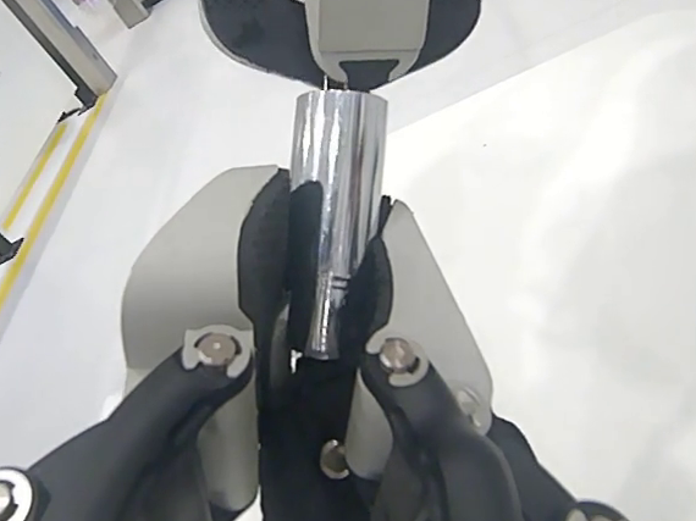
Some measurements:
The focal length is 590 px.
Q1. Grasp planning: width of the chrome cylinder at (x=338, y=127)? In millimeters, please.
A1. 16 mm, roughly.

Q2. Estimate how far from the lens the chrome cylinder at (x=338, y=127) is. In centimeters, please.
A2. Its depth is about 11.0 cm.

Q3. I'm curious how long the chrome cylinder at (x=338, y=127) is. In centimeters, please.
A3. Best guess, 5.1 cm.

